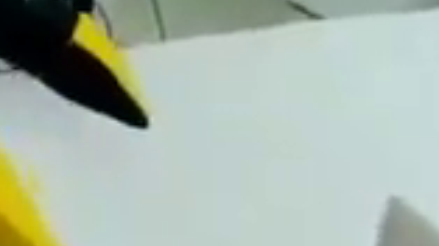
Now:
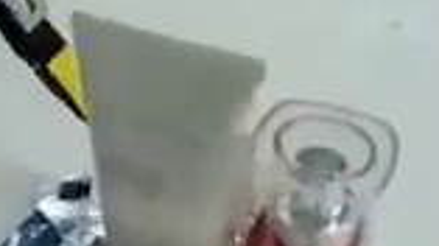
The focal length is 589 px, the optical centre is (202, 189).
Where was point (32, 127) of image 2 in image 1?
[225, 221]
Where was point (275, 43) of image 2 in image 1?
out of view
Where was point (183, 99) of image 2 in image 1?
out of view
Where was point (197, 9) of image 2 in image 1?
[410, 149]
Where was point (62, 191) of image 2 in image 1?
out of view
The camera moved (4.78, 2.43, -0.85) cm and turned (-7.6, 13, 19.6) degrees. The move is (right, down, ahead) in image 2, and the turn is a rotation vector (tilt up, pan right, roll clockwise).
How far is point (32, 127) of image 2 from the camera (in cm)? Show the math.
Match in image 1: (225, 221)
Lens distortion: too large to triangulate
Depth: about 42.7 cm
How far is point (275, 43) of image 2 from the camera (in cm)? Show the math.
Match in image 1: out of view, so can't triangulate
Depth: about 52.8 cm
